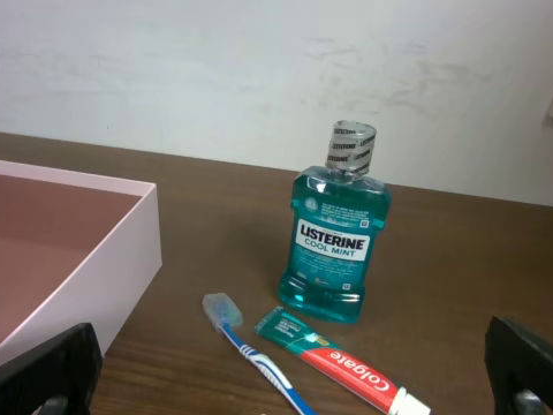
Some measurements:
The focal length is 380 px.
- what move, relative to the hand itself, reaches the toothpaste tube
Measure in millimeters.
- Right by 60 mm, down by 152 mm, forward by 122 mm.
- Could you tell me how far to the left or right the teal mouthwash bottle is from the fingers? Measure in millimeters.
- Right by 45 mm.
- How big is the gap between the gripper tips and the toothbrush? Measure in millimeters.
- 245 mm.
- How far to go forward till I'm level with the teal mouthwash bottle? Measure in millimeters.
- 183 mm.
